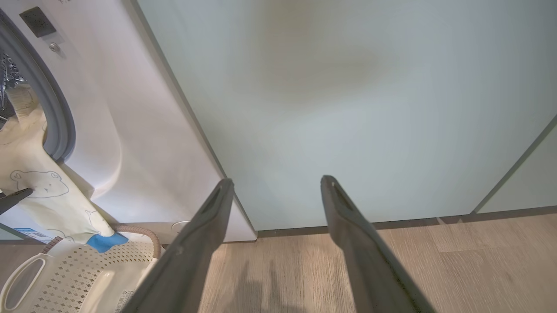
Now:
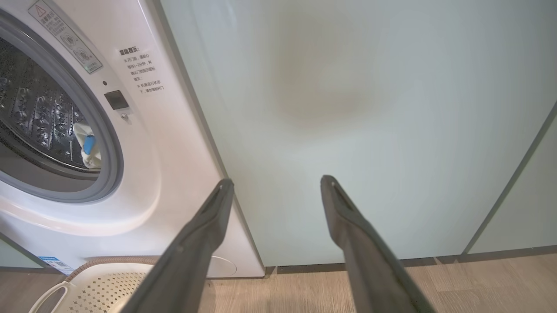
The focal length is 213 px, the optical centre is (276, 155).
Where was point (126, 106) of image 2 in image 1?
[52, 31]
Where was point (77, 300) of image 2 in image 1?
[58, 271]
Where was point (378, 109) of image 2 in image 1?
[400, 21]
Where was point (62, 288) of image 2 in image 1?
[38, 260]
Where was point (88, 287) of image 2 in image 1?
[69, 257]
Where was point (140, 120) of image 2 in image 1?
[74, 52]
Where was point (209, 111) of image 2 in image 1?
[160, 28]
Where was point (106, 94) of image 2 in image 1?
[22, 15]
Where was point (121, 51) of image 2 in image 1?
out of view
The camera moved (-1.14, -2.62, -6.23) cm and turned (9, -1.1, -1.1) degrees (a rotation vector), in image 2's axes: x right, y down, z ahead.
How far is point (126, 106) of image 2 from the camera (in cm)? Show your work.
Same point in image 1: (52, 31)
Lens distortion: too large to triangulate
Depth by eye ≈ 26.6 cm
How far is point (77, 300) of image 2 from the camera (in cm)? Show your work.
Same point in image 1: (58, 271)
Lens distortion: too large to triangulate
Depth by eye ≈ 45.7 cm
